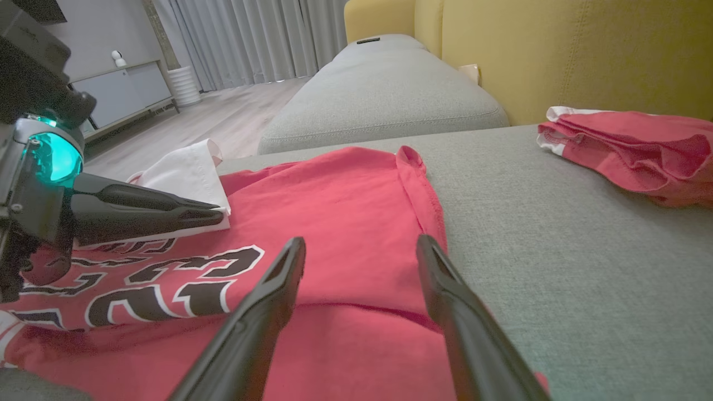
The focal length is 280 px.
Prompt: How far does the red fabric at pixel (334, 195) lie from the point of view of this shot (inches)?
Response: Approx. 9.0 in.

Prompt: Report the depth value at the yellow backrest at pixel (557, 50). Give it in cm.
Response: Approx. 44.0 cm.

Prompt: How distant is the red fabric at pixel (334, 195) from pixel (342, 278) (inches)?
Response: Approx. 3.9 in.

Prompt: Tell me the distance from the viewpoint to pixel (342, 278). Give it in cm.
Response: Approx. 14.6 cm.

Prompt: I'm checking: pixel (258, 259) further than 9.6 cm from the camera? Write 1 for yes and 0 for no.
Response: 1

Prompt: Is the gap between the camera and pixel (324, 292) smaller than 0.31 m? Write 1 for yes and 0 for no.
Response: 1

